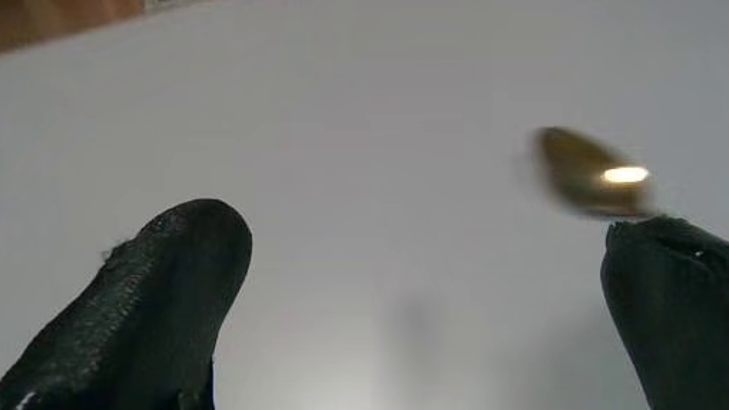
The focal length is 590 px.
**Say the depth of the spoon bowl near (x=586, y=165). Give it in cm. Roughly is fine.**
around 24cm

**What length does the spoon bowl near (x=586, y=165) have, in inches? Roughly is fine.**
around 2in

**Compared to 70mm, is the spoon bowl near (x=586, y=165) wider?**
no

